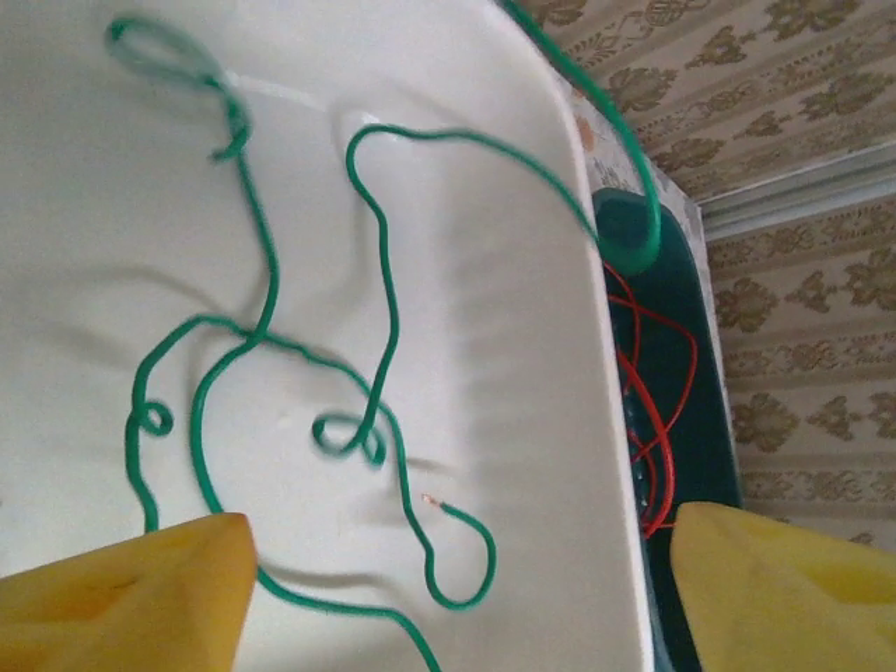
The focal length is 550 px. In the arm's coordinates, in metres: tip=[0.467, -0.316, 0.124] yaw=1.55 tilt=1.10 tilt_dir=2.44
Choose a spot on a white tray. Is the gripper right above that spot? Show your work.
White tray: pixel (84, 210)
Going straight down, the gripper lands at: (196, 529)
Gap right in the image ≈ -0.044 m
Gap up in the image ≈ 0.081 m
Image right, in the arm's axes = (cos(yaw), sin(yaw)) = (cos(1.55), sin(1.55)) = (0.021, 1.000)
Image up, in the arm's axes = (-sin(yaw), cos(yaw)) = (-1.000, 0.021)
Move = gap right × image right + gap up × image up = -0.044 × (0.021, 1.000) + 0.081 × (-1.000, 0.021) = (-0.082, -0.042) m
New position = tip + move = (0.467, -0.316) + (-0.082, -0.042) = (0.385, -0.358) m
Distance to move = √((-0.082)² + (-0.042)²) = 0.092 m
Lined up (within 0.02 m)? 0.092 ≥ 0.02, so no
